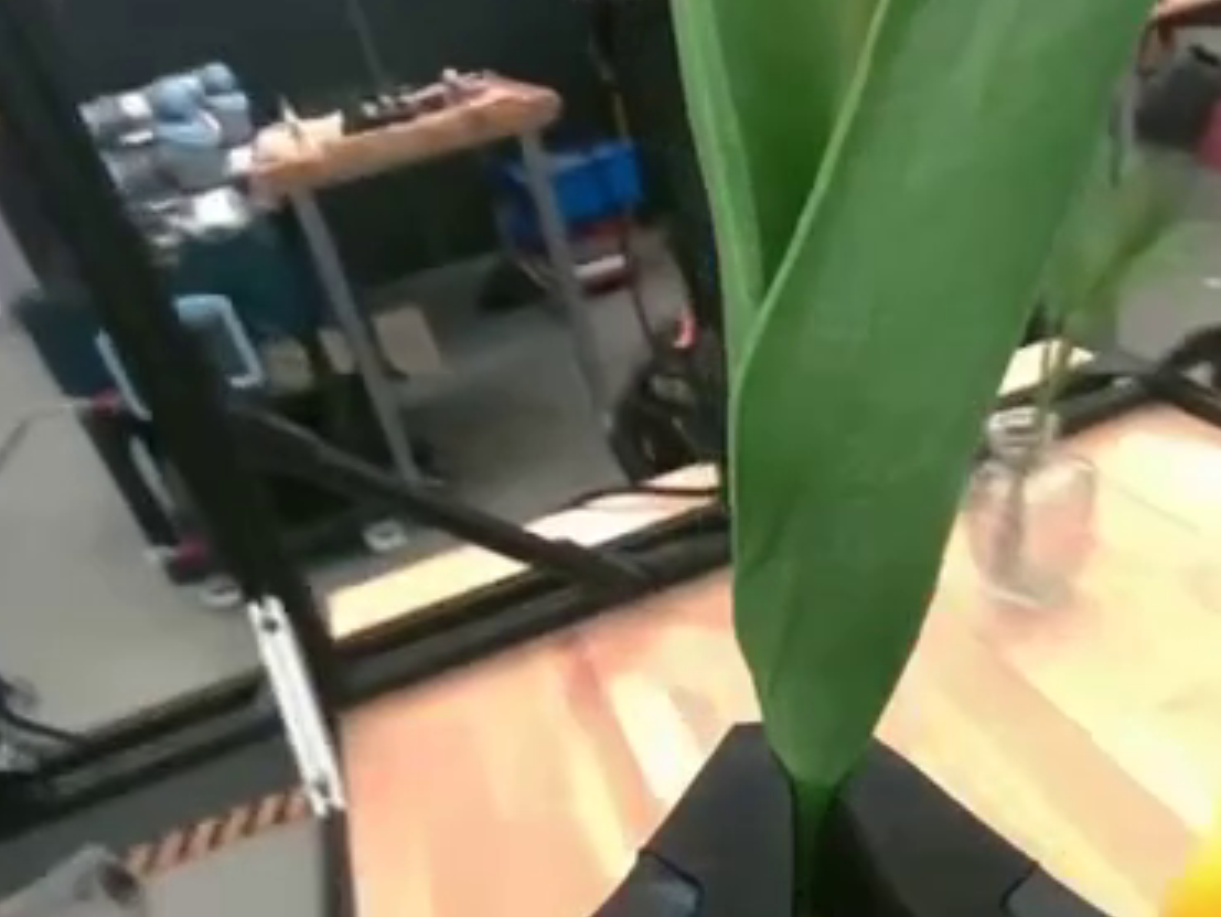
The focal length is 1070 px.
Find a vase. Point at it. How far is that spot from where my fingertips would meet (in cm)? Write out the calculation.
Where the fingertips would meet: at (816, 762), depth ≈ 10.9 cm
Vase: at (1034, 484), depth ≈ 67.9 cm
Forward = object depth - fingertip depth = 67.9 - 10.9 = 57.0 cm
Right of the fingertips ≈ 19.3 cm
Down from the fingertips ≈ -7.9 cm
Total distance = √(forward² + right² + down²) = √(57.0² + 19.3² + (-7.9)²) = 60.7 cm
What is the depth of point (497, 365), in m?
3.310
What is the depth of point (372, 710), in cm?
78.7
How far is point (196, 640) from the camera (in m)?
2.689
